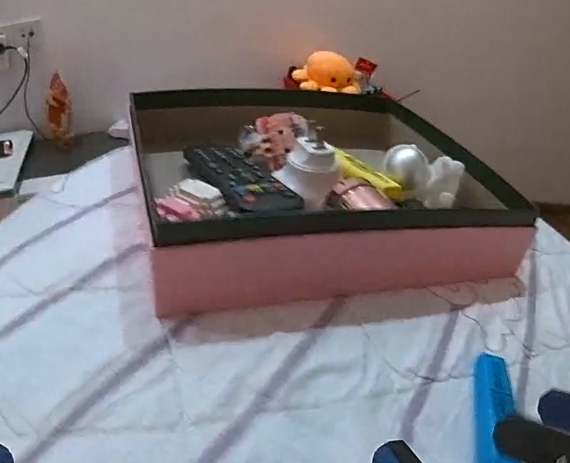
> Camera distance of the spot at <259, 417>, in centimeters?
18.3 cm.
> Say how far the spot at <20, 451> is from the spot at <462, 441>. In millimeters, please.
208 mm.
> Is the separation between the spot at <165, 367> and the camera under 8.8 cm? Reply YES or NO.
NO.
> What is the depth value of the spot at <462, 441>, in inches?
7.4 in.
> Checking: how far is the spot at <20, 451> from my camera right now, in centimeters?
14.1 cm.
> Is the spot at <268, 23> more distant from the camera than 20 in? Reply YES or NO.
YES.
